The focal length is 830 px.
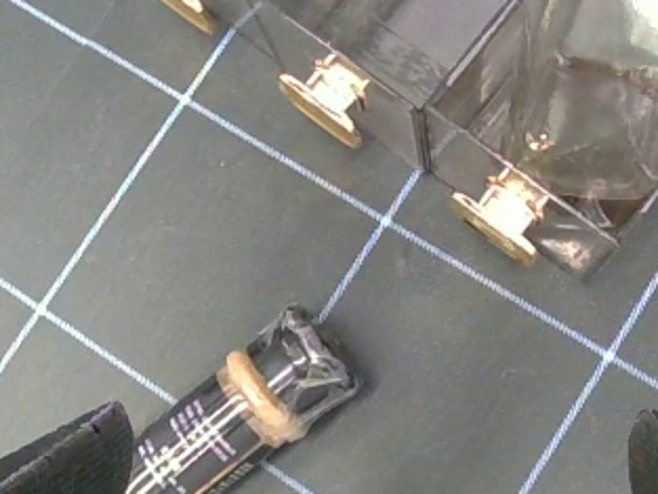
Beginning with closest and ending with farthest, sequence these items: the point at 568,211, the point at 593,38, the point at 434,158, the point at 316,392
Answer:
the point at 593,38 < the point at 568,211 < the point at 316,392 < the point at 434,158

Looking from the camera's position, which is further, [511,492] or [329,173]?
[329,173]

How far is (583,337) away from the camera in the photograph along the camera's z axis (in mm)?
314

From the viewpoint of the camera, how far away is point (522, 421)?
1.017 ft

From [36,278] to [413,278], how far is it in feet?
0.526

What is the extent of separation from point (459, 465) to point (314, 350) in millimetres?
76

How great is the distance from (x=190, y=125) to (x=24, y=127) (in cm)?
7.6

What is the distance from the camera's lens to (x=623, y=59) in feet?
0.603

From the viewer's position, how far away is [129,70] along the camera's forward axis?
377 mm

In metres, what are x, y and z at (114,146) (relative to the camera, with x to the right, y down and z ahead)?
(-0.092, -0.043, 0.369)

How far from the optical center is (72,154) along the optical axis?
0.371 meters

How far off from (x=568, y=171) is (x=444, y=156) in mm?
59

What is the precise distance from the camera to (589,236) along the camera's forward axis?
0.272 metres

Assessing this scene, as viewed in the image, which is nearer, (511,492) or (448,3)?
(511,492)

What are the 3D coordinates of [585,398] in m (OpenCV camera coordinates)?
(0.099, 0.058, 0.308)

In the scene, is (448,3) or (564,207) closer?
(564,207)

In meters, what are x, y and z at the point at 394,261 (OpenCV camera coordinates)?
(0.027, 0.006, 0.335)

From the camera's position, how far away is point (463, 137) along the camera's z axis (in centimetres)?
27.7

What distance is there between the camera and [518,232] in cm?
28.9

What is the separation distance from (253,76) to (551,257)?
0.492 feet

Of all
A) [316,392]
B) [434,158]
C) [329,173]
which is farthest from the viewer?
[329,173]

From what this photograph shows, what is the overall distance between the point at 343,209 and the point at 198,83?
87mm

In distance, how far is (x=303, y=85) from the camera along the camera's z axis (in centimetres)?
31.5
